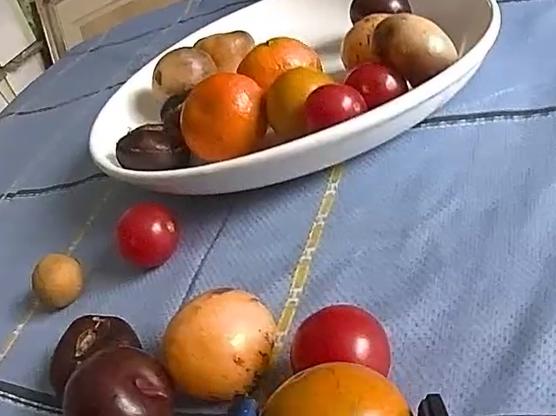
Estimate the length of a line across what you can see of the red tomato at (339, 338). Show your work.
Physical size ≈ 2.8 cm
Opposite edges: (293, 337), (388, 340)
Size in pixels = √((388 - 293)² + (340 - 337)²) = 95 px
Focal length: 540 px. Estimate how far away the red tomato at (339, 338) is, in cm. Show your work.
Depth = focal length × physical size / size in pixels = 540 × 2.8 / 95 = 15.9 cm
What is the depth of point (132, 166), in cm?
26.3
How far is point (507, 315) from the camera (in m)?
0.170
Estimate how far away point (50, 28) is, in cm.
137.8
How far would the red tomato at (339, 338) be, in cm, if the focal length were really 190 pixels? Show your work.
Depth = focal length × physical size / size in pixels = 190 × 2.8 / 95 = 5.6 cm
